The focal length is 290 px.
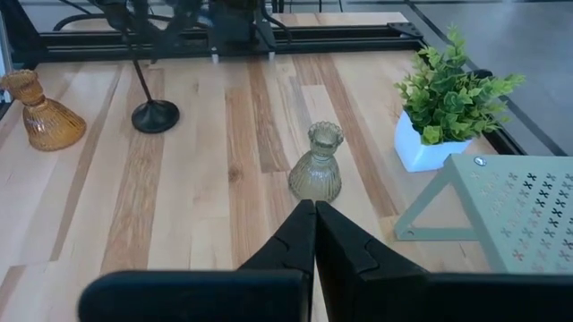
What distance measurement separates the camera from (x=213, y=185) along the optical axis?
0.368 m

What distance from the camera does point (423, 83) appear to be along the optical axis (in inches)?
12.91

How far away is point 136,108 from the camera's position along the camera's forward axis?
0.440m

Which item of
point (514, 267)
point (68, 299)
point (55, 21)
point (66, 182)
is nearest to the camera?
point (514, 267)

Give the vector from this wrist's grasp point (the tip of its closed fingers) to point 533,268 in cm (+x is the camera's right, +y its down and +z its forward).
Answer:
(14.5, 4.9, 7.2)

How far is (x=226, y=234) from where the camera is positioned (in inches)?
12.87

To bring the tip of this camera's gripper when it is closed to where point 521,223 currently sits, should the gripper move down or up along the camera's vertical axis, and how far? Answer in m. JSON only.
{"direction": "down", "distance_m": 0.024}

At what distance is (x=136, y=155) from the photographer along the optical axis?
39.1cm

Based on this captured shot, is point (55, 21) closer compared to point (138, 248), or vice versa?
point (138, 248)

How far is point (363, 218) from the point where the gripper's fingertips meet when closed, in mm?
260

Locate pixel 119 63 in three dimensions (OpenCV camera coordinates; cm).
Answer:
(-30.1, -17.9, 52.2)

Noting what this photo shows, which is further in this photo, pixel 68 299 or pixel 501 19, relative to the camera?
pixel 501 19

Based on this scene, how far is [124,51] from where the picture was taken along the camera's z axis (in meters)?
0.520

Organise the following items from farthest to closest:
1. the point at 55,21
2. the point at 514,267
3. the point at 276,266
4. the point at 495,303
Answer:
the point at 55,21 > the point at 514,267 > the point at 276,266 > the point at 495,303

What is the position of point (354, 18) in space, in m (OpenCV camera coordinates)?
(0.156, -0.332, 0.667)

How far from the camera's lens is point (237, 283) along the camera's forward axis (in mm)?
34

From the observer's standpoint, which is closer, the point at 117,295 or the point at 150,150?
the point at 117,295

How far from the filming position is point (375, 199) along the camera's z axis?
370 mm

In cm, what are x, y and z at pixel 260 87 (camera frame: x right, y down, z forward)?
(-4.4, -12.9, 50.1)

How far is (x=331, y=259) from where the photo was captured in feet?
0.255

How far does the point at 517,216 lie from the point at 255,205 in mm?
251

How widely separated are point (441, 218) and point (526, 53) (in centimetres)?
282.9

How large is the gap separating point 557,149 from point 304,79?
1.897 m

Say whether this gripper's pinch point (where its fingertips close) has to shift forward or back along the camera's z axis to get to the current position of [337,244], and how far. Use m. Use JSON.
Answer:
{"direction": "back", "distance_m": 0.038}

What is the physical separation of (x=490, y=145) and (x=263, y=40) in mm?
425

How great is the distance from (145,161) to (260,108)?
0.186 metres

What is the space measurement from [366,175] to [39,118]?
1.426ft
